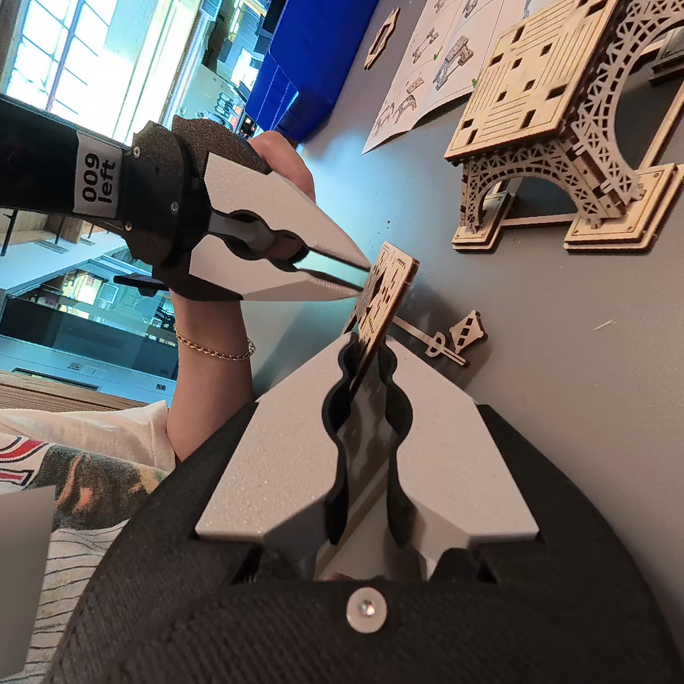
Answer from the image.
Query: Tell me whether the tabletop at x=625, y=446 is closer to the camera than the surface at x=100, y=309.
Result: Yes
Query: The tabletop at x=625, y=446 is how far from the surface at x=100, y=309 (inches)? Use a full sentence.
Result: In the real scene, the surface at x=100, y=309 and the tabletop at x=625, y=446 are separated by 249.1 inches, point to point.
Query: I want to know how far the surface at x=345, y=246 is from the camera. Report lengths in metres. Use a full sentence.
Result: The estimated depth of the surface at x=345, y=246 from the camera is 0.165 metres.
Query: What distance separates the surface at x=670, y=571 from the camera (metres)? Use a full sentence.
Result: The surface at x=670, y=571 has a depth from the camera of 0.067 metres.
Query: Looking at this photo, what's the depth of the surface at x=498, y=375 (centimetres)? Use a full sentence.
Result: In this image, the depth of the surface at x=498, y=375 is roughly 12.3 centimetres.
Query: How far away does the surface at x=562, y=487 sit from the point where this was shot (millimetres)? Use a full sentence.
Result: The camera sees the surface at x=562, y=487 at a depth of 67 millimetres.
